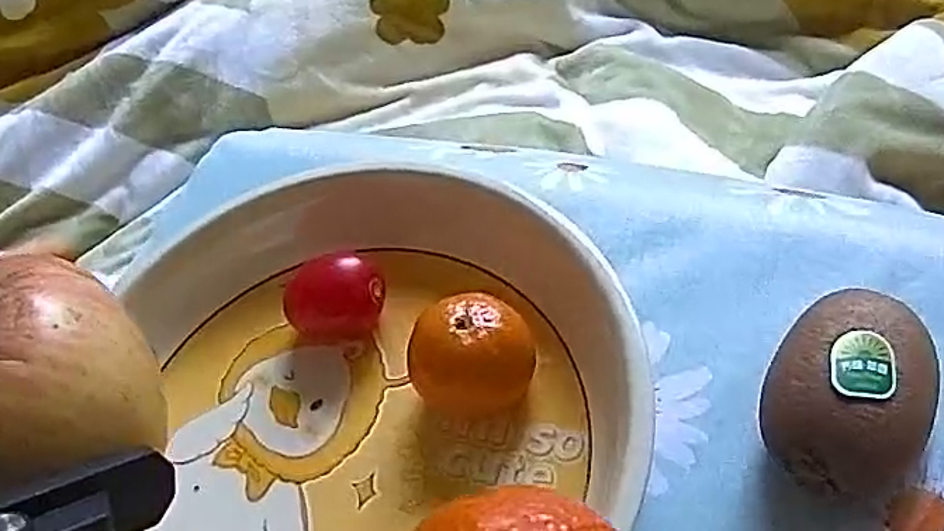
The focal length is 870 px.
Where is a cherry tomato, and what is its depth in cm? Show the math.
Location: (331, 296)
Edge pixels: (334, 252), (334, 341)
Apparent size = 341 - 252 = 89 px
True size: about 2.9 cm
Distance = focal length * true size / apparent size = 870 * 2.9 / 89 = 28.3 cm
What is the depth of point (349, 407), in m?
0.277
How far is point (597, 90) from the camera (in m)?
0.594
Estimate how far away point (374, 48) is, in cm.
66.5
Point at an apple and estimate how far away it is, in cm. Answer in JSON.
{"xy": [34, 378], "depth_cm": 16.3}
